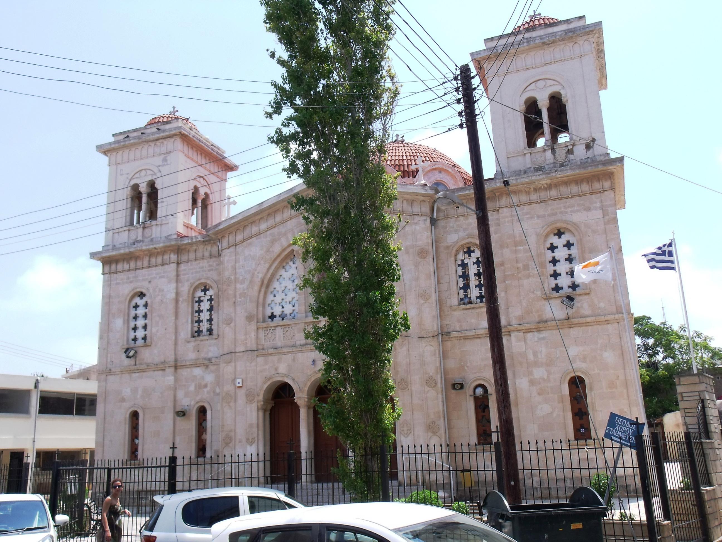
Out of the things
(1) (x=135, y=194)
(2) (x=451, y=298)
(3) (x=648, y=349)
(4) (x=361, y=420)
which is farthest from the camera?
(3) (x=648, y=349)

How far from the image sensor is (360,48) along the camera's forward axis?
1408 centimetres

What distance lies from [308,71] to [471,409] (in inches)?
415

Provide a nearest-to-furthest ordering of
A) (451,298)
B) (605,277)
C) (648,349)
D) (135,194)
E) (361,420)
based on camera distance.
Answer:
(361,420)
(605,277)
(451,298)
(135,194)
(648,349)

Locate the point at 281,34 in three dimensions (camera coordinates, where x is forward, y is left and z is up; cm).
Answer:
(1426, 171, 510)

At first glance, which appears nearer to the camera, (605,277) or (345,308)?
(345,308)

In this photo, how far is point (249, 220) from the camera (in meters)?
22.5

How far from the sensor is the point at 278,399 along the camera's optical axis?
847 inches

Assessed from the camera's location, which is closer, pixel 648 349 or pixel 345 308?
pixel 345 308

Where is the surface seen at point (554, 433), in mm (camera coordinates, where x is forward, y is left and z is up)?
(17734, -5194, -4378)

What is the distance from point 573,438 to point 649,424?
19574mm

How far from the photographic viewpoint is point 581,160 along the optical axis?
19.4 metres

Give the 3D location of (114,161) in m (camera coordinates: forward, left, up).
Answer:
(26.20, 9.78, 4.35)

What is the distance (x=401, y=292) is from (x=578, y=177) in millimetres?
6107

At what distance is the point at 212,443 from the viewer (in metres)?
21.7

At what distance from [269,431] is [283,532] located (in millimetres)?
15882

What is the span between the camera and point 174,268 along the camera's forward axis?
78.4ft

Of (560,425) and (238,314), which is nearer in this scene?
(560,425)

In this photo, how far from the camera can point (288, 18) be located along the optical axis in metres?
14.2

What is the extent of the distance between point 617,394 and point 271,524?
1388cm

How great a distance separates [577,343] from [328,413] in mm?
8783

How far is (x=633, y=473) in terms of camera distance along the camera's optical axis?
1609 cm

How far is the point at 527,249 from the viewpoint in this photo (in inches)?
759
